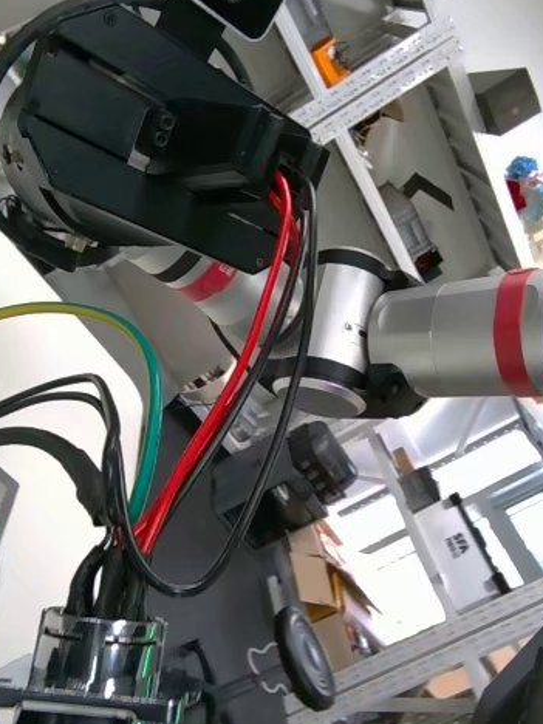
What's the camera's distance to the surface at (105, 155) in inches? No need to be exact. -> 9 inches
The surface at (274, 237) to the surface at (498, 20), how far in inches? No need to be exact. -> 121 inches
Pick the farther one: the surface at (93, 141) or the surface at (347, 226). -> the surface at (347, 226)
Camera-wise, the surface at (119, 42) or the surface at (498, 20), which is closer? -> the surface at (119, 42)
